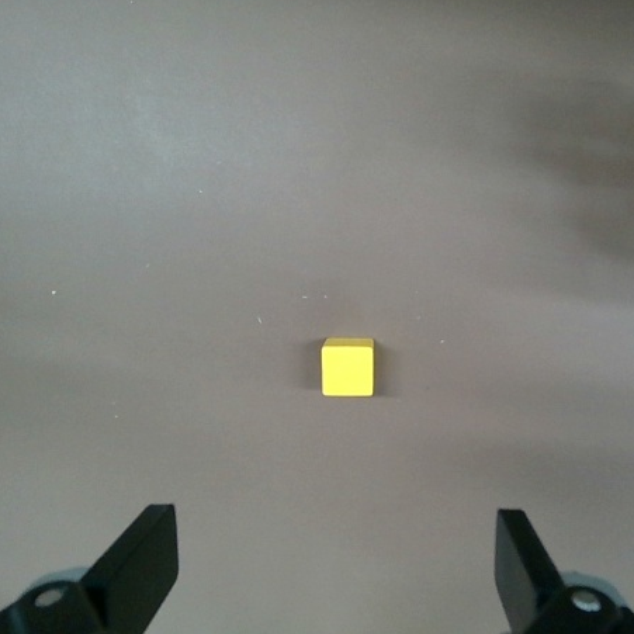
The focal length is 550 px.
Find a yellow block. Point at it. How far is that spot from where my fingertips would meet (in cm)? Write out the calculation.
Where the fingertips would meet: pixel (341, 522), depth ≈ 16.4 cm
Yellow block: pixel (347, 357), depth ≈ 52.4 cm
Ahead = object depth - fingertip depth = 52.4 - 16.4 = 36.0 cm
Right of the fingertips ≈ -1.8 cm
Down from the fingertips ≈ -2.7 cm
Total distance = sqrt(ahead^2 + right^2 + down^2) = sqrt(36.0^2 + (-1.8)^2 + (-2.7)^2) = 36.1 cm
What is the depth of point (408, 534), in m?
0.61
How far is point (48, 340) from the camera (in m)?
0.58
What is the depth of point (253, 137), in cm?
54.1
